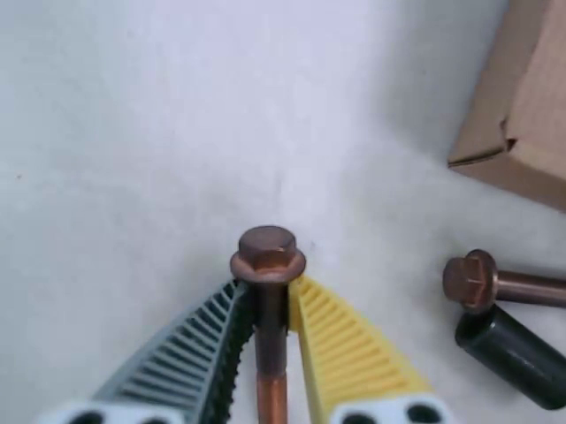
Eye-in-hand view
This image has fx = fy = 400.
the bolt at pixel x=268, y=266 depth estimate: 11.3 centimetres.
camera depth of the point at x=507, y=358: 12.6 centimetres.
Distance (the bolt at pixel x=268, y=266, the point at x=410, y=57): 9.6 centimetres.
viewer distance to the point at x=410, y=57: 14.8 centimetres.
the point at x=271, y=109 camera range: 14.8 centimetres.
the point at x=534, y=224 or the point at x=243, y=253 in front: The point at x=243, y=253.
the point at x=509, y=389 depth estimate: 14.1 centimetres.
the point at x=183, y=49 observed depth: 15.1 centimetres.
